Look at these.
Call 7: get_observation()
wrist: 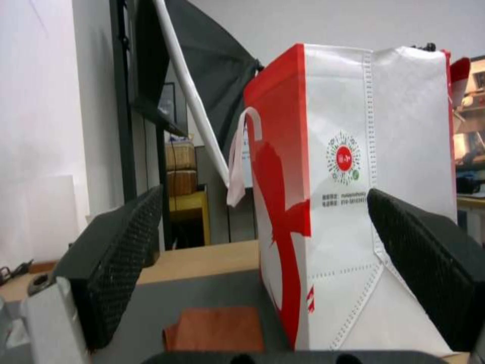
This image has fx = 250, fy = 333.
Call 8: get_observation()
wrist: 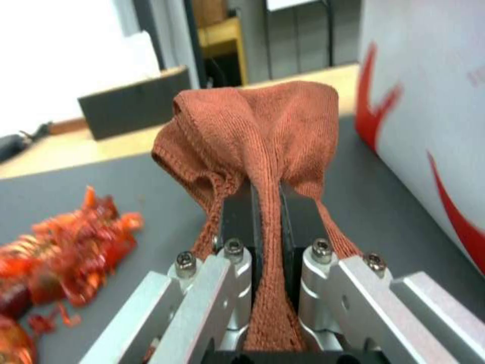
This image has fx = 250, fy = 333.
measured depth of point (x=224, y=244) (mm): 90
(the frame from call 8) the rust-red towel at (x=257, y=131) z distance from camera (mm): 134
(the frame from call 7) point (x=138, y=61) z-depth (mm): 848
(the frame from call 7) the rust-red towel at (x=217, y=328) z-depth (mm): 352
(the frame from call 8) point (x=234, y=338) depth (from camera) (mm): 86
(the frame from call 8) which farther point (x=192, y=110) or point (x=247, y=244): point (x=192, y=110)
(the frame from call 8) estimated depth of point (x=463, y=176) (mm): 138
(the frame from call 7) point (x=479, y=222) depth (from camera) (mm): 1106
